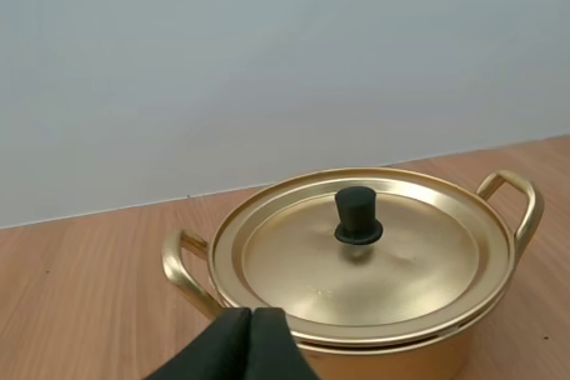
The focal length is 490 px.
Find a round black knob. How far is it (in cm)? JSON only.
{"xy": [360, 229], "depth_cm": 26.5}
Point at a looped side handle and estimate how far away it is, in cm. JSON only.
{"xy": [181, 239], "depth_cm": 27.0}
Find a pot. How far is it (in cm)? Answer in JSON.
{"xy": [385, 263], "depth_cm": 25.5}
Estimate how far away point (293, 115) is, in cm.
47.7
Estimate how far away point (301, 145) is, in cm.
49.5
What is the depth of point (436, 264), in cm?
25.5
